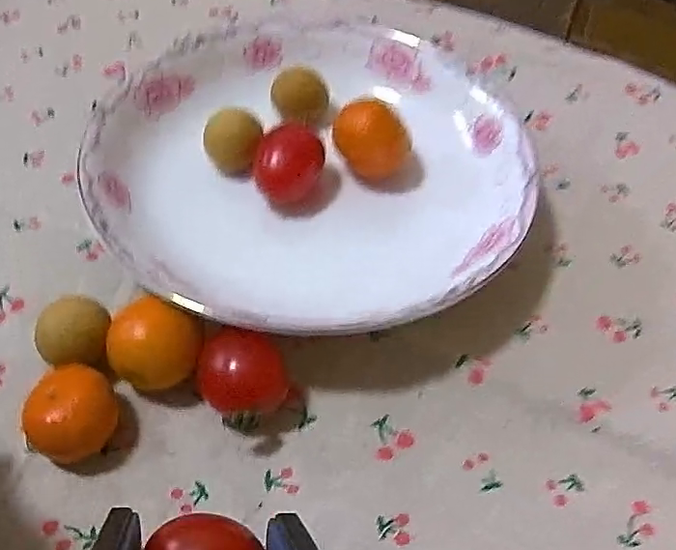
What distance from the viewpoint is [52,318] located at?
248mm

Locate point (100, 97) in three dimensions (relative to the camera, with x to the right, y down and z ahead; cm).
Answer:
(-12.3, -9.7, 36.3)

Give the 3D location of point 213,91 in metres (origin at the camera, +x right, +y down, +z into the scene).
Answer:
(-0.058, -0.091, 0.342)

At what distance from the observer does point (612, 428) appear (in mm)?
256

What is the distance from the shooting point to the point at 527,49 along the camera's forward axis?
0.390m

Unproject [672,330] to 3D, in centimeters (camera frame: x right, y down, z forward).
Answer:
(14.4, 1.9, 28.4)

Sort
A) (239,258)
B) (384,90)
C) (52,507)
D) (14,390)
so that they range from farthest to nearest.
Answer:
(384,90) > (239,258) > (14,390) > (52,507)

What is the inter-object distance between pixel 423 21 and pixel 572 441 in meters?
0.257

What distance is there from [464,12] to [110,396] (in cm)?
31.2

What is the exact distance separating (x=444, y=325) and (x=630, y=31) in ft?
2.752

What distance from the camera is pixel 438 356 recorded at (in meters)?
0.271

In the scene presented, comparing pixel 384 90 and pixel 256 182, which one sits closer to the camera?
pixel 256 182

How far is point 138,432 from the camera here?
0.247m

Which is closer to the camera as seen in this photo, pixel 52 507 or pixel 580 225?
pixel 52 507

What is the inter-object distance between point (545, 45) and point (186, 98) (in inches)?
8.23

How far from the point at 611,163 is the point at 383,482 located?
20.6 cm

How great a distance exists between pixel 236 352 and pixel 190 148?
0.410ft

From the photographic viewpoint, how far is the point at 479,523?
0.232 m

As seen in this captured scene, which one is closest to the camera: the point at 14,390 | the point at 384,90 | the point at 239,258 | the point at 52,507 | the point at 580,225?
the point at 52,507

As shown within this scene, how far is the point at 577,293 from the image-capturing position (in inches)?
11.55

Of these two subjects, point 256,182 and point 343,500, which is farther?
point 256,182

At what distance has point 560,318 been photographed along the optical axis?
11.23 inches

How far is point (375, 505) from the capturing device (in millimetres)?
235
